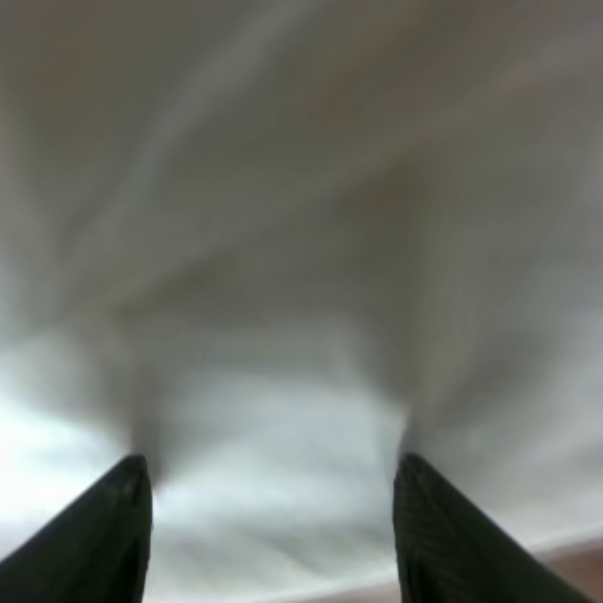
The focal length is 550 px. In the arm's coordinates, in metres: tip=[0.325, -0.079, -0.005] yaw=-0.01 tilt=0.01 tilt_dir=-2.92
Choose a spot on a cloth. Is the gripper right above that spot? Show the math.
Cloth: pixel (243, 253)
Spot straight below the gripper: (271, 462)
Offset right in the picture ~ -0.004 m
Offset up in the picture ~ 0.042 m
Picture right, in the arm's axes = (cos(yaw), sin(yaw)) = (cos(-0.01), sin(-0.01)) = (1.000, -0.010)
Picture up, in the arm's axes = (-sin(yaw), cos(yaw)) = (0.010, 1.000)
Move = offset right * picture right + offset up * picture up = -0.004 * (1.000, -0.010) + 0.042 * (0.010, 1.000) = (-0.004, 0.042) m
Goal = tip + move = (0.325, -0.079) + (-0.004, 0.042) = (0.321, -0.037) m
Distance to move = sqrt((-0.004)**2 + 0.042**2) = 0.042 m
Lined up (within 0.02 m)? 0.042 >= 0.02, so no
